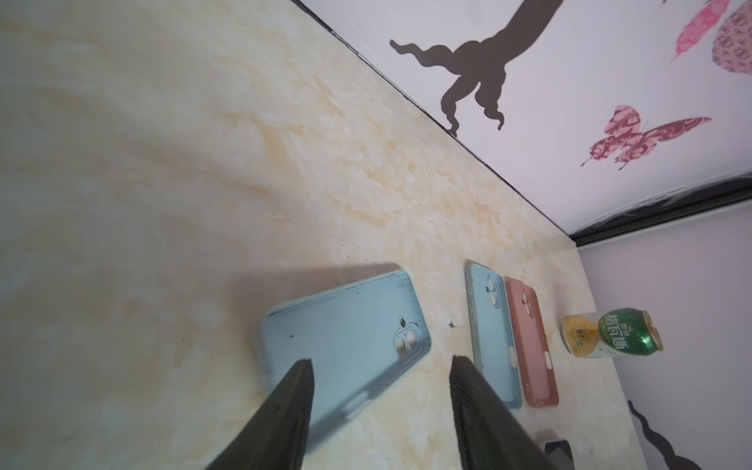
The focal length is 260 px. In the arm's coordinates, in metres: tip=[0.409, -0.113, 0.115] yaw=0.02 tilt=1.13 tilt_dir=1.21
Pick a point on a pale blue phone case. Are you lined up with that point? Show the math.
Pale blue phone case: pixel (494, 353)
Spot straight below the gripper: (278, 380)
Offset right in the image ~ 0.254 m
Offset up in the image ~ 0.030 m
Image right, in the arm's axes = (cos(yaw), sin(yaw)) = (cos(0.02), sin(0.02)) = (1.000, 0.020)
Image up, in the arm's axes = (-sin(yaw), cos(yaw)) = (-0.020, 1.000)
Move = offset right * image right + offset up * image up = 0.254 * (1.000, 0.020) + 0.030 * (-0.020, 1.000) = (0.253, 0.035) m
Target = tip + move = (0.409, -0.113) + (0.253, 0.035) = (0.662, -0.078) m
Distance to move = sqrt(0.253**2 + 0.035**2) = 0.255 m
Lined up (within 0.02 m)? 0.255 >= 0.02, so no
